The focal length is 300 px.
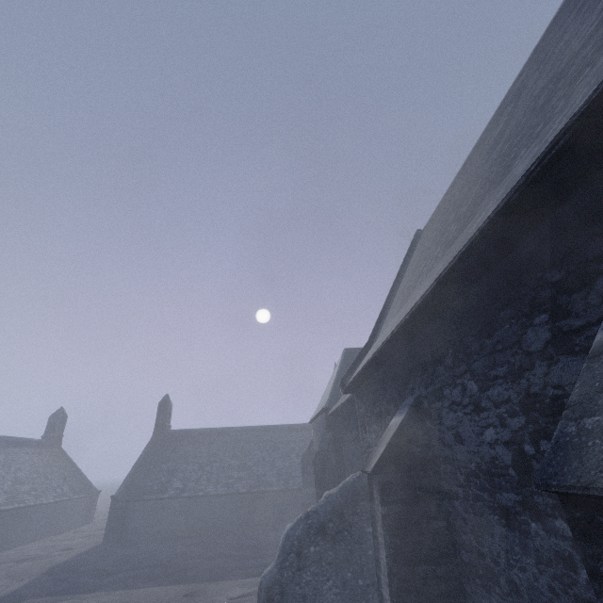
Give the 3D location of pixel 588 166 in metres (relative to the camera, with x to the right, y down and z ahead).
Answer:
(2.26, -1.07, 2.38)

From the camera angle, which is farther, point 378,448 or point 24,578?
point 24,578

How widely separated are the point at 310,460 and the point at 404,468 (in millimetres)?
19247

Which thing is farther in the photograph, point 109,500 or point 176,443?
point 109,500

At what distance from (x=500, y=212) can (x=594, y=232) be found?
2.19 feet

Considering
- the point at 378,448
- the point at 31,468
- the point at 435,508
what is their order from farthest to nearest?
the point at 31,468, the point at 378,448, the point at 435,508

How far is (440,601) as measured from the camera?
4129 mm

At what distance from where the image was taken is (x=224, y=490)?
2744 cm

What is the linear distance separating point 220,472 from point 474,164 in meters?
32.1

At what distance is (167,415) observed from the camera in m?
35.3

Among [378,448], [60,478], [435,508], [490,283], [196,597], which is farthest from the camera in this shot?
[60,478]

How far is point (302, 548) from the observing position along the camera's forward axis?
705 cm

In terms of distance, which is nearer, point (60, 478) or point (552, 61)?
point (552, 61)

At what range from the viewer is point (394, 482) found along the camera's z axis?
15.5 feet

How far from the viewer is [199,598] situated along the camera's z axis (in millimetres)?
13062

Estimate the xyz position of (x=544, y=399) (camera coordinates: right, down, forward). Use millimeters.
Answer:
(2287, 919, 2842)

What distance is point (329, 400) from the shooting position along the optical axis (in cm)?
1773

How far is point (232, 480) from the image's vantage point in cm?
2855

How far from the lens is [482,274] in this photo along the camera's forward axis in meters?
3.65

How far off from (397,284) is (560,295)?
9.44 meters

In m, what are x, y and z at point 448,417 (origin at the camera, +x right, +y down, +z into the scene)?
(2.17, 1.71, 4.43)

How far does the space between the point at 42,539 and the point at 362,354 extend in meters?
37.1

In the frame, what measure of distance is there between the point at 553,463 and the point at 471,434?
269 cm
